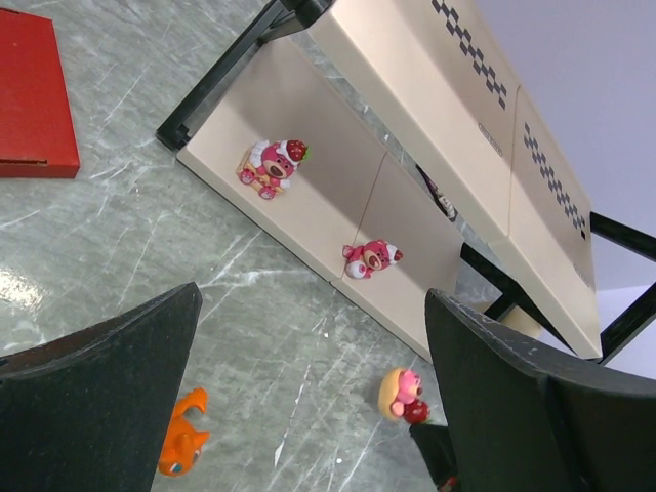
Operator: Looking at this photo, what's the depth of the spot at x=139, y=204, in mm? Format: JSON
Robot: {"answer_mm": 370}
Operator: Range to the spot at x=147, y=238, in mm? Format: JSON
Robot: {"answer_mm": 367}
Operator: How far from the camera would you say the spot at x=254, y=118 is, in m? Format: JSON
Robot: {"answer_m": 0.451}
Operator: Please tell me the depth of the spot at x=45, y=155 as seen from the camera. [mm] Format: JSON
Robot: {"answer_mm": 304}
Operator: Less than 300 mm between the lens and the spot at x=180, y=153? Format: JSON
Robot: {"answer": false}
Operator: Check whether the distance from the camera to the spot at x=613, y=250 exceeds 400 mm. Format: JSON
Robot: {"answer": true}
